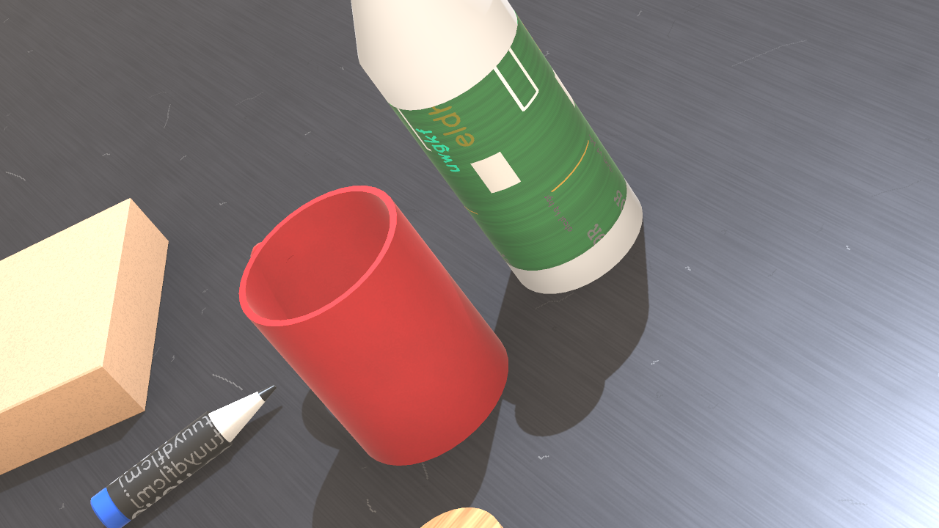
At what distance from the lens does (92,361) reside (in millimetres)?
887

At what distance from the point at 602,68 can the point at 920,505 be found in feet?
1.064

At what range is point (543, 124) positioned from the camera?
759mm

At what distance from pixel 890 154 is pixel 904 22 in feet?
0.258

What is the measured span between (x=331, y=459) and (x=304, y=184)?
199 mm

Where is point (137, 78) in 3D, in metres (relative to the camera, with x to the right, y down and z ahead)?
(-0.193, -0.108, 1.137)

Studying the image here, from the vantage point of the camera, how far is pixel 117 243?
0.948m

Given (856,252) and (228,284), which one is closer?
(856,252)

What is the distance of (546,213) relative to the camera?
0.776 m

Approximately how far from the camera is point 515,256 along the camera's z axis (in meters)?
0.798

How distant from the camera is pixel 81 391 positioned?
0.892m

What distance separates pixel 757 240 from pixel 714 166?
55mm

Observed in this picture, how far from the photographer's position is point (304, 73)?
3.412ft

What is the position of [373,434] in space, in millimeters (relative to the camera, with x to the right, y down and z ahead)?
(-38, 67, 772)

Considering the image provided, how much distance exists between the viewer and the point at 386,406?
2.484 feet

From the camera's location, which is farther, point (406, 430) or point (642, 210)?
point (642, 210)

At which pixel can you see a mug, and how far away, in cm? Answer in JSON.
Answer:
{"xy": [381, 332], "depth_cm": 73.6}

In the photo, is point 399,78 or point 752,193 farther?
point 752,193
